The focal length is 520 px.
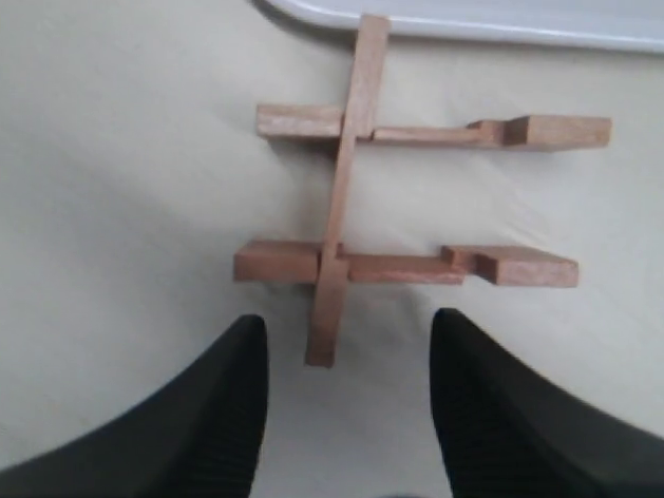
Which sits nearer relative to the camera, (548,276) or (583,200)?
(548,276)

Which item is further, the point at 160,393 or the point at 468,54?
the point at 468,54

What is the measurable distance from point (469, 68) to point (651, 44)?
45mm

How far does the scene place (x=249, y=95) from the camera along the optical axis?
13.2 cm

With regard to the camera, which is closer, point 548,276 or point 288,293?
point 548,276

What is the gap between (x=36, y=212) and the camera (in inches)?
5.27

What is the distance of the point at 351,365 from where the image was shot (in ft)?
0.472

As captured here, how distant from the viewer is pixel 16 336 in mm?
138

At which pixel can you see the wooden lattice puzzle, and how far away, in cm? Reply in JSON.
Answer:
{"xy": [339, 202], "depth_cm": 11.7}

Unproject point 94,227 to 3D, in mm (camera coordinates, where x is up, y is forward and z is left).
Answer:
(6, 135, 62)

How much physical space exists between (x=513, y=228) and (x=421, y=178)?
0.093ft

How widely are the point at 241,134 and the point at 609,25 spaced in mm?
96

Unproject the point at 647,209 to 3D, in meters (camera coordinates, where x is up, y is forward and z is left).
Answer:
(0.011, 0.142, -0.085)

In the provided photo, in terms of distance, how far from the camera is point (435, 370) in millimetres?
114

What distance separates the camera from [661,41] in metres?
0.130

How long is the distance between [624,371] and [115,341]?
0.457 feet

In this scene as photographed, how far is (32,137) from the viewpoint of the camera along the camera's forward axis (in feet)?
0.430

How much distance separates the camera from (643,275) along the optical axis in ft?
0.474
